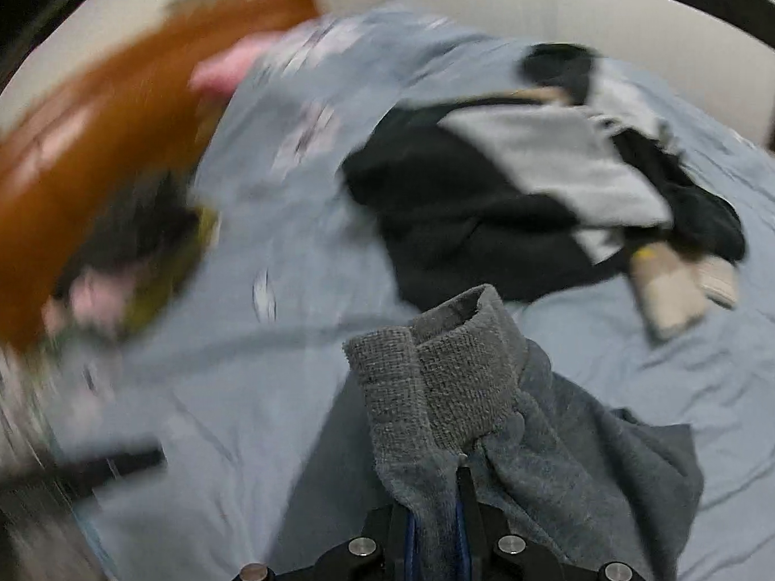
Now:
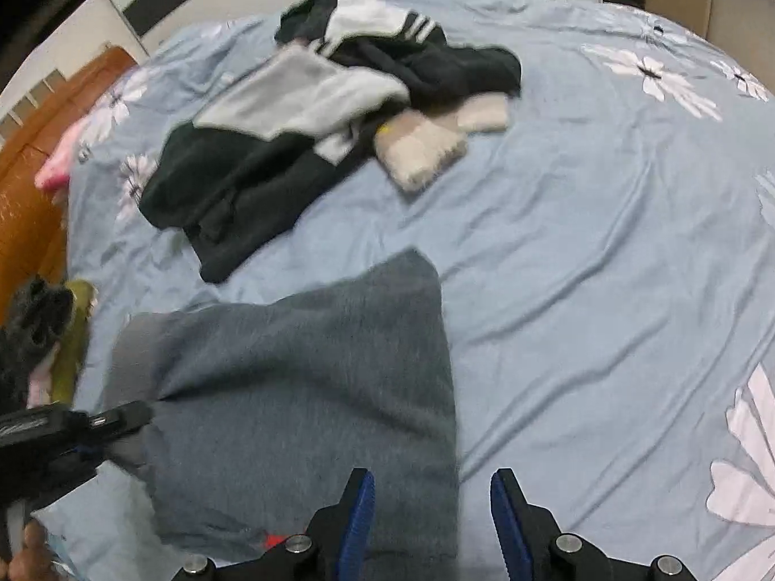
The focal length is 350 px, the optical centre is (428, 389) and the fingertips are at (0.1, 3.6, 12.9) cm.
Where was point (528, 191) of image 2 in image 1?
[739, 382]
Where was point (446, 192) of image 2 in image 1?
[684, 351]
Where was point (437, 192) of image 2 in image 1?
[678, 348]
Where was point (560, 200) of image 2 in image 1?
[755, 399]
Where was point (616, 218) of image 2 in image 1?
out of view
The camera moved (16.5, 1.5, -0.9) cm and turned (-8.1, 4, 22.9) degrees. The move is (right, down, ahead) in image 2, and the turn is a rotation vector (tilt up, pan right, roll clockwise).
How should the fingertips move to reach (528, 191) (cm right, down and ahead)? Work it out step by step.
Same point in image 1: (739, 382)
Lens distortion: too large to triangulate
Estimated depth ≈ 25.3 cm
Right of the camera ≈ 8.4 cm
Down from the camera ≈ -16.7 cm
From the fingertips = (right, down, depth) - fingertips = (8.4, -16.7, 25.3) - (0.1, 3.6, 12.9) = (8.3, -20.3, 12.4) cm
Between the fingers? no
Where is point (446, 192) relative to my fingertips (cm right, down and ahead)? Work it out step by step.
Same point in image 1: (684, 351)
Lens distortion: too large to triangulate
Estimated depth ≈ 27.0 cm
Right of the camera ≈ 1.6 cm
Down from the camera ≈ -17.2 cm
From the fingertips = (right, down, depth) - fingertips = (1.6, -17.2, 27.0) - (0.1, 3.6, 12.9) = (1.5, -20.8, 14.1) cm
Between the fingers? no
